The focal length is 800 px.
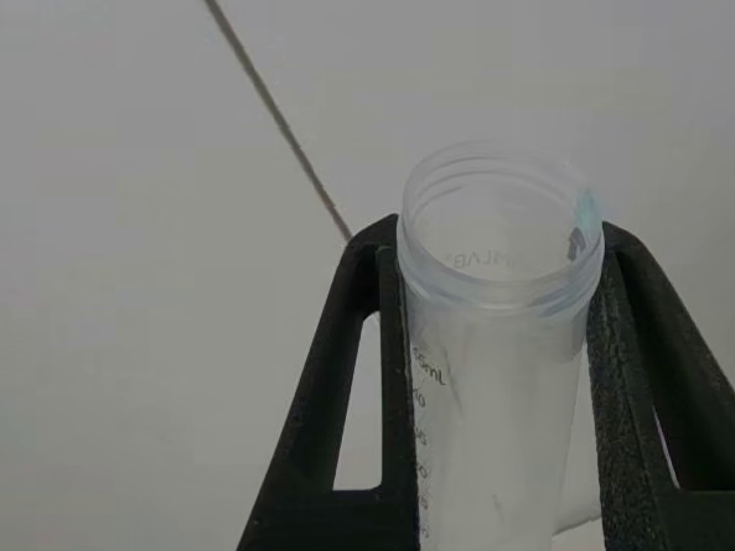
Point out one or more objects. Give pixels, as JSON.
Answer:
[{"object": "clear tube", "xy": [495, 325]}]

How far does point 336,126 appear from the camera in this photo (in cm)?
36.7

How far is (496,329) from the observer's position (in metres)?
0.113

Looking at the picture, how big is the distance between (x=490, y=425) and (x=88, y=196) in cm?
30.1

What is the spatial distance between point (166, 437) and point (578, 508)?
24.3 centimetres

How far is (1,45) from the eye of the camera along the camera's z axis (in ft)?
1.140

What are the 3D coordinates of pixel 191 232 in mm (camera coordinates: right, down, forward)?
(-83, -21, 390)

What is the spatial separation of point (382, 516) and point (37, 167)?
34.1 centimetres

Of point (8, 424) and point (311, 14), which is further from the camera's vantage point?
point (8, 424)

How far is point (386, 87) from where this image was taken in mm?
358

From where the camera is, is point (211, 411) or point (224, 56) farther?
point (211, 411)

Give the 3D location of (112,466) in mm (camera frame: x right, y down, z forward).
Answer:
(-141, 106, 457)

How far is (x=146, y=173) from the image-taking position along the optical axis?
376 millimetres

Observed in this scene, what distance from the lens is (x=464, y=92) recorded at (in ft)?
1.182

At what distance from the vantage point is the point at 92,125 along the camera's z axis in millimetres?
365

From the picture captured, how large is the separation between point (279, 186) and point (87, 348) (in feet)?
0.444

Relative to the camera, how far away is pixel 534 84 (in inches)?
14.14

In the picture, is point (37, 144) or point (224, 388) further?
point (224, 388)
